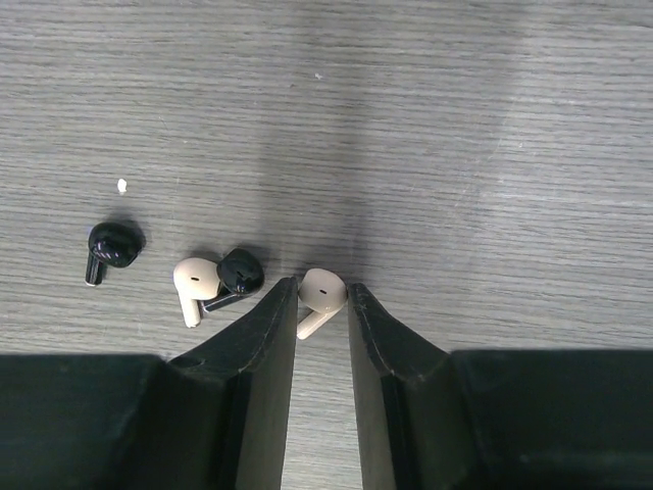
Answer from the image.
[request] how far is point (343, 199) from point (21, 190) in real life
[reply] Somewhere around 121 millimeters.
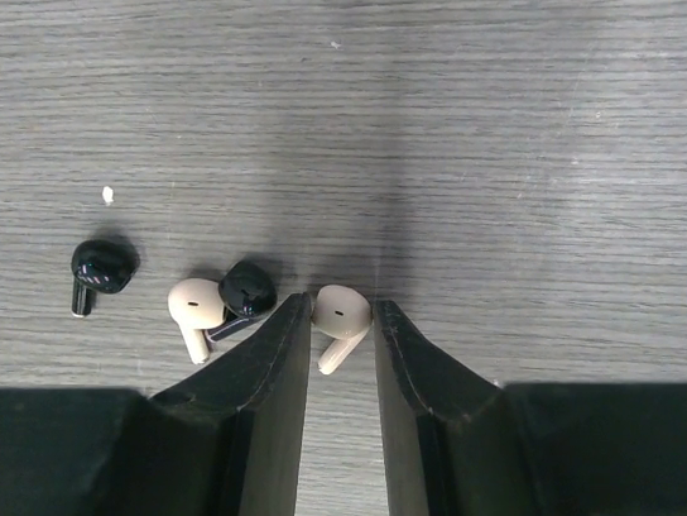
[request] how far is point (191, 371) from point (99, 201) in real life
[reply] Somewhere around 63 millimeters.
